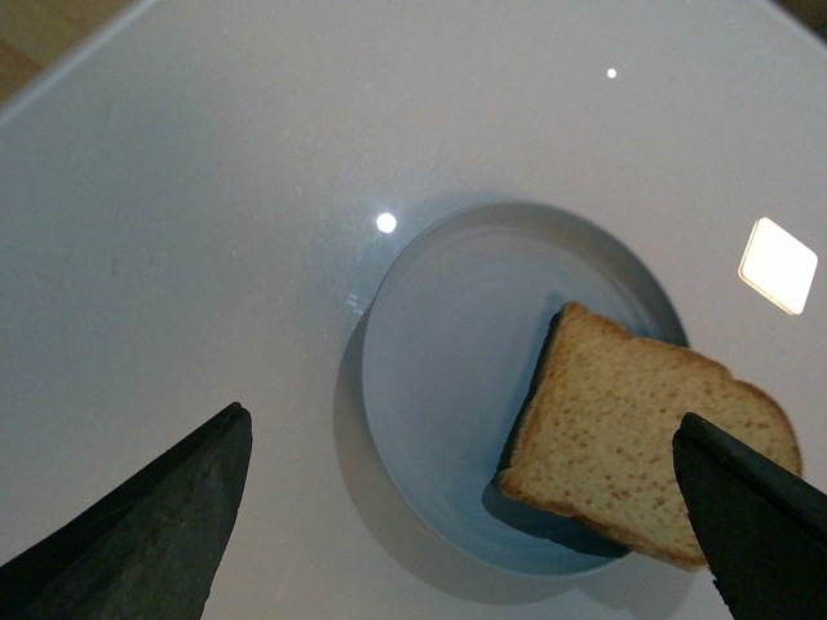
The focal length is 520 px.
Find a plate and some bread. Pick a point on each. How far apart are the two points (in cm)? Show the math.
Plate: at (467, 302), depth ≈ 29.6 cm
Bread: at (587, 457), depth ≈ 26.0 cm
Gap across the image ≈ 9.8 cm
Depth gap = 29.6 − 26.0 = 3.6 cm
Distance = √(gap across the image² + depth gap²) = √(9.8² + 3.6²) = 10.4 cm
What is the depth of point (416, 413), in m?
0.272
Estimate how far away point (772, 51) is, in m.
0.461
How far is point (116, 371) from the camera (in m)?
0.250
